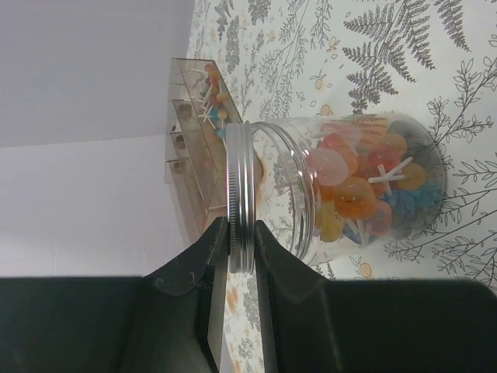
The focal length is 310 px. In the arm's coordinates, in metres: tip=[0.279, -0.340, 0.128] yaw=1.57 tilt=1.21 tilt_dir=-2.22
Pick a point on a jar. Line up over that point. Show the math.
Jar: pixel (347, 186)
Going straight down, the gripper lands at: (280, 218)
Offset right in the picture: about 0.016 m
Offset up in the picture: about 0.018 m
Picture right, in the arm's axes = (cos(yaw), sin(yaw)) = (cos(1.57), sin(1.57)) = (0.001, 1.000)
Picture up, in the arm's axes = (-sin(yaw), cos(yaw)) = (-1.000, 0.001)
Move = offset right * picture right + offset up * picture up = 0.016 * (0.001, 1.000) + 0.018 * (-1.000, 0.001) = (-0.018, 0.016) m
Goal = tip + move = (0.279, -0.340) + (-0.018, 0.016) = (0.261, -0.324) m
Distance to move = sqrt((-0.018)^2 + 0.016^2) = 0.024 m
Lined up before moving (within 0.02 m)? 0.024 >= 0.02, so no
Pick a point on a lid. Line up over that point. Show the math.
Lid: pixel (238, 132)
Going straight down, the gripper lands at: (280, 218)
Offset right in the picture: about -0.004 m
Offset up in the picture: about 0.045 m
Picture right, in the arm's axes = (cos(yaw), sin(yaw)) = (cos(1.57), sin(1.57)) = (0.001, 1.000)
Picture up, in the arm's axes = (-sin(yaw), cos(yaw)) = (-1.000, 0.001)
Move = offset right * picture right + offset up * picture up = -0.004 * (0.001, 1.000) + 0.045 * (-1.000, 0.001) = (-0.045, -0.004) m
Goal = tip + move = (0.279, -0.340) + (-0.045, -0.004) = (0.234, -0.344) m
Distance to move = sqrt((-0.045)^2 + (-0.004)^2) = 0.045 m
Lined up before moving (within 0.02 m)? 0.045 >= 0.02, so no
